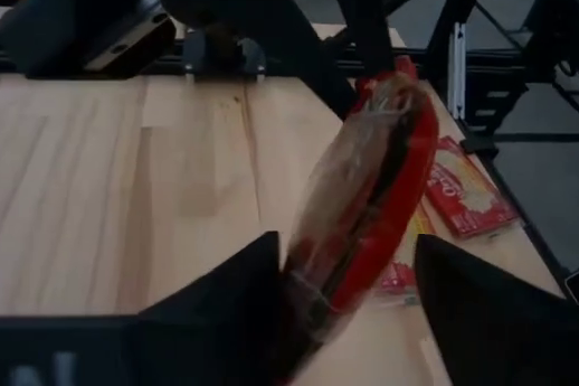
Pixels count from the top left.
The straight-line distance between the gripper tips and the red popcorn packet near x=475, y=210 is 397 millimetres.
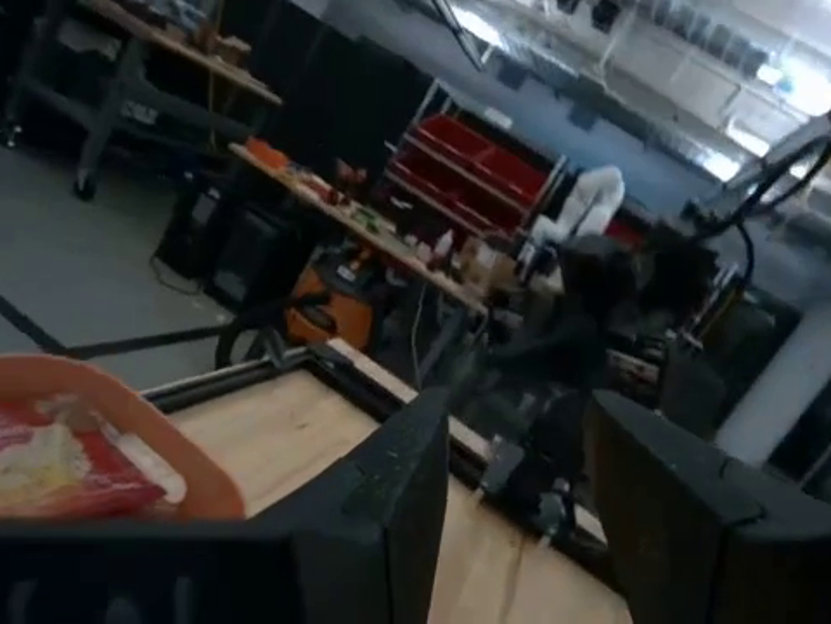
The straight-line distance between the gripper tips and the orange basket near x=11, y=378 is 361 millimetres.
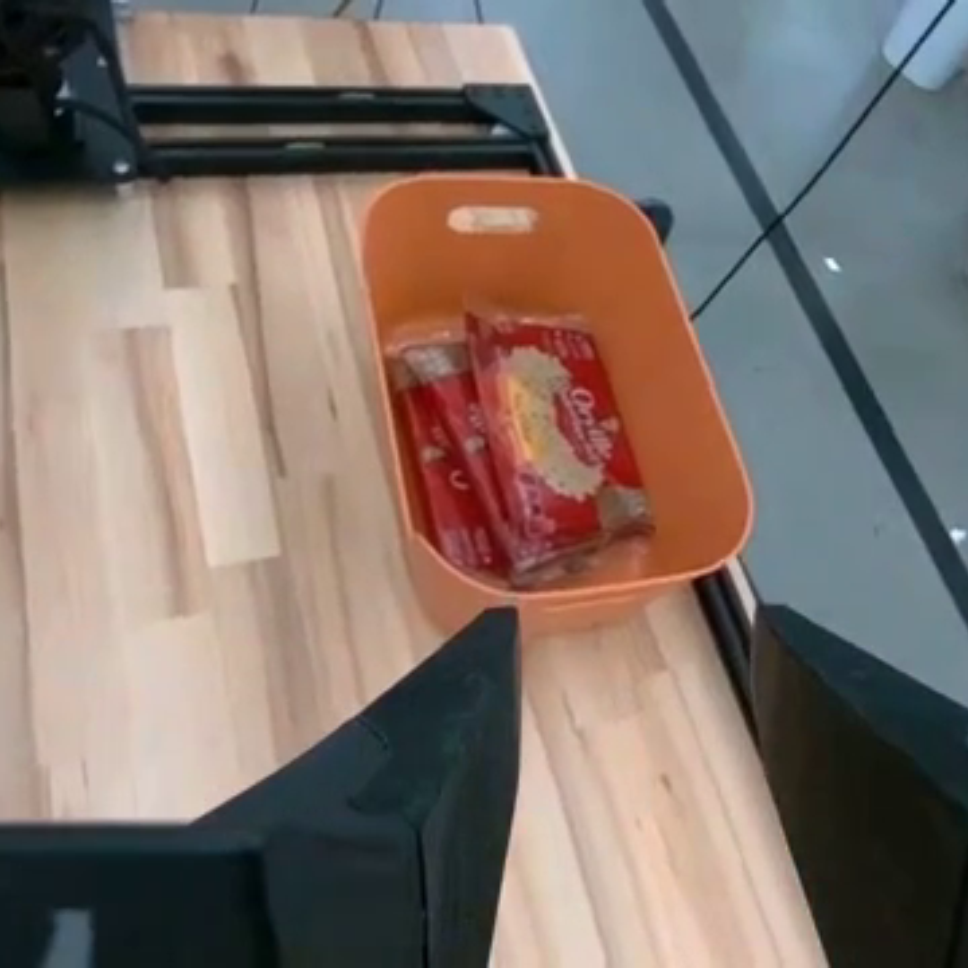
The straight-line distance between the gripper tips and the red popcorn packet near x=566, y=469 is 413 millimetres.
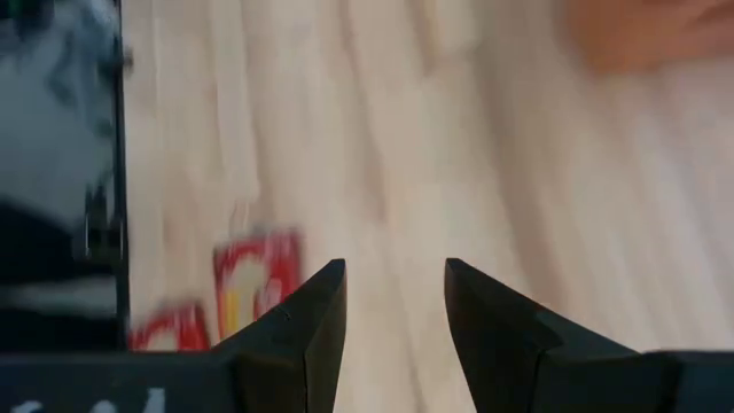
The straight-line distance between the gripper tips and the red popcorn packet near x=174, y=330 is 395 millimetres.
